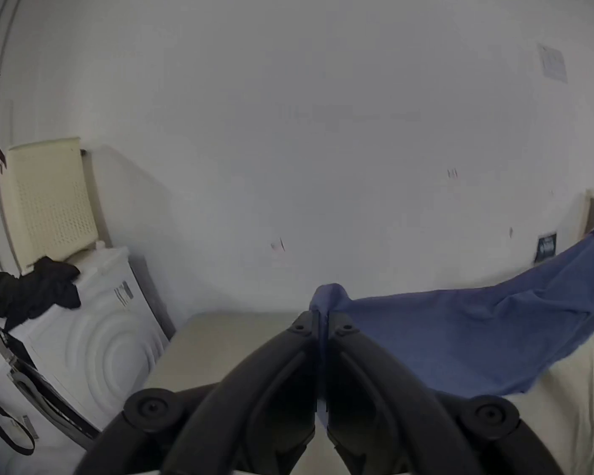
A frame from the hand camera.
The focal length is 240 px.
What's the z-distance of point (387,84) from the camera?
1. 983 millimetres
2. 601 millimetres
2.
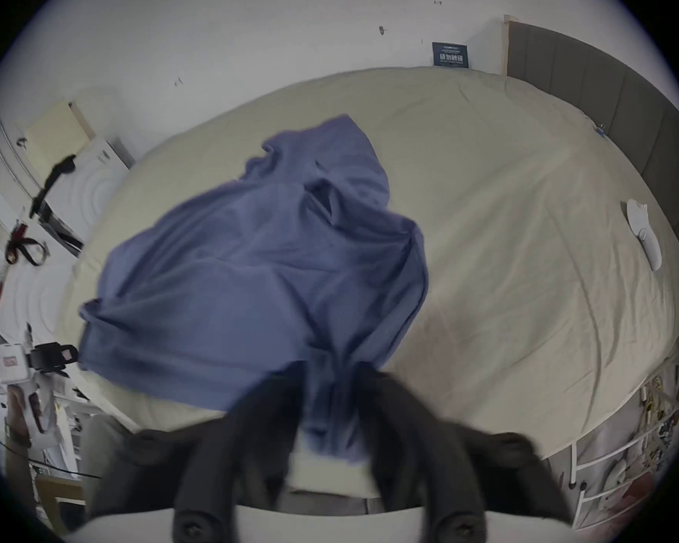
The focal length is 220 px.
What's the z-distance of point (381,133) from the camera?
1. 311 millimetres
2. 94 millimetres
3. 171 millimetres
1.
